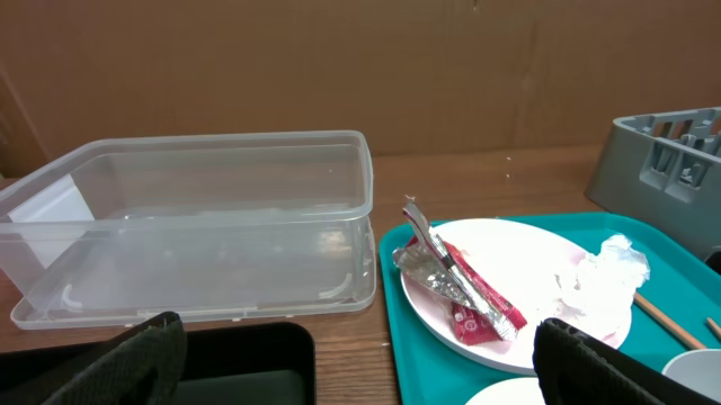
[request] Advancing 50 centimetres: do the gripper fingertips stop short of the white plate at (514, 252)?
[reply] no
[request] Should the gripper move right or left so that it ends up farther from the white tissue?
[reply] left
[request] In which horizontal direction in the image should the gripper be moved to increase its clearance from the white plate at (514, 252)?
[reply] left
